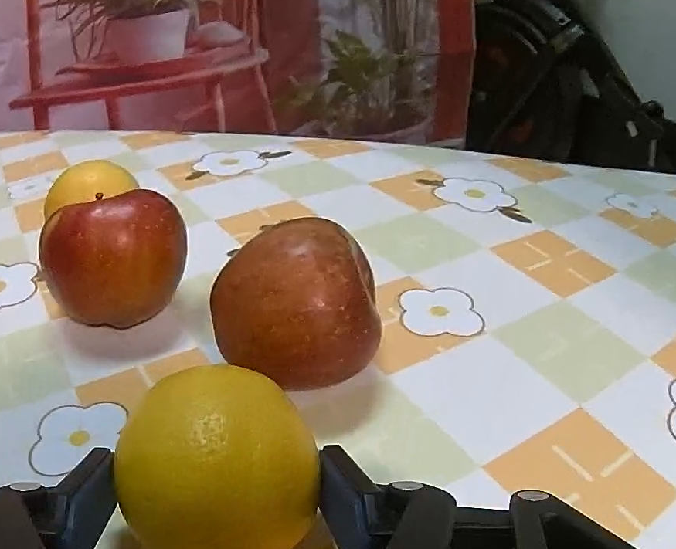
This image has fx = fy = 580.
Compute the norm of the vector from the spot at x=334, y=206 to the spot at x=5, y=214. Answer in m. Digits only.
0.227
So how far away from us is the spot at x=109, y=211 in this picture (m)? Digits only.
0.219
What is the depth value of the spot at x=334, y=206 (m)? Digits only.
0.355
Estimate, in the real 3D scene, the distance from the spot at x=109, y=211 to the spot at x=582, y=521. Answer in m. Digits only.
0.202
